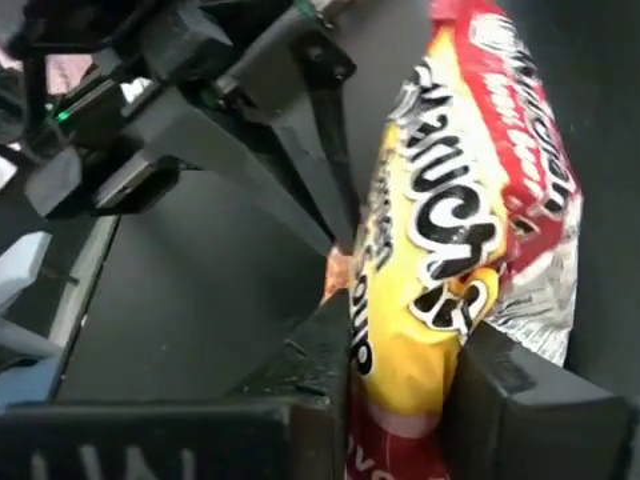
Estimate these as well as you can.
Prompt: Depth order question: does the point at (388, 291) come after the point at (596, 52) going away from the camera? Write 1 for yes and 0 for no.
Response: 0

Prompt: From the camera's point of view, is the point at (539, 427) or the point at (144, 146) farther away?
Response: The point at (144, 146) is deeper.

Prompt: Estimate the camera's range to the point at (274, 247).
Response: 22.3 centimeters, roughly.

